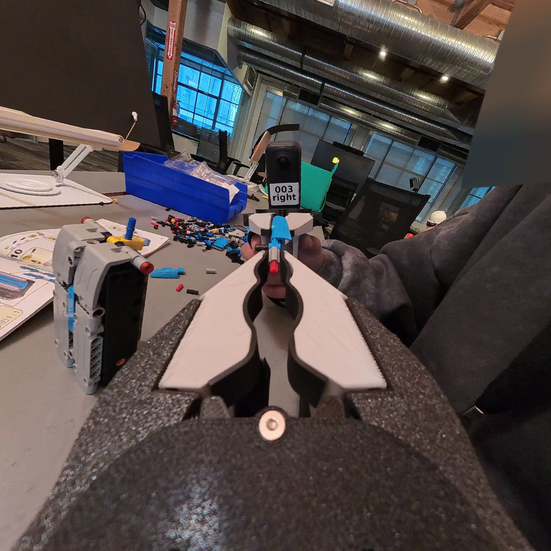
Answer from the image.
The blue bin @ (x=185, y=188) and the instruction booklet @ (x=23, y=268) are 41 cm apart.
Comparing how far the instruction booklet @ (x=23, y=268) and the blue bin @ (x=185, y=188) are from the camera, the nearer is the instruction booklet.
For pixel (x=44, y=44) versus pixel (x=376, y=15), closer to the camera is pixel (x=44, y=44).
